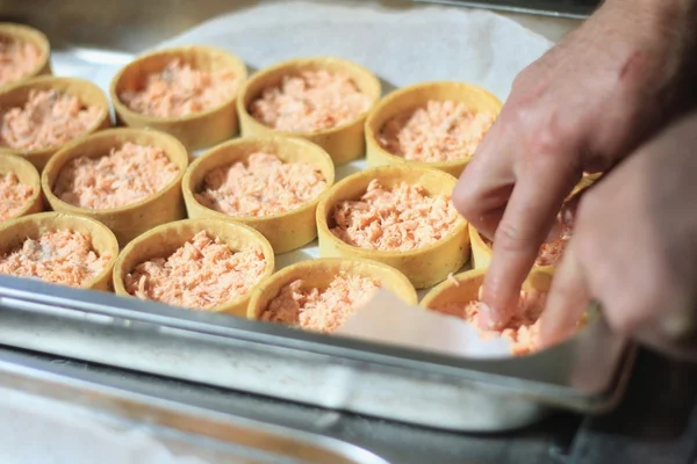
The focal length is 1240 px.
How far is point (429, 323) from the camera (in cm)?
53.3
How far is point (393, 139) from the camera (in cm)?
72.2
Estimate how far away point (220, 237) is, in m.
0.651
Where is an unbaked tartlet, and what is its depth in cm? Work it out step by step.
Pixel: (324, 292)
Edges: (249, 306), (407, 278)
Size in the image = √((407 − 249)² + (306 − 278)²) = 160 px
True size ≈ 7.8 cm
Depth = focal length × true size / size in the image = 1240 × 7.8 / 160 = 60.5 cm
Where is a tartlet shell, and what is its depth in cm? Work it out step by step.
Pixel: (325, 276)
Edges: (254, 290), (403, 274)
Size in the image = √((403 − 254)² + (290 − 274)²) = 150 px
True size ≈ 7.4 cm
Depth = focal length × true size / size in the image = 1240 × 7.4 / 150 = 61.2 cm
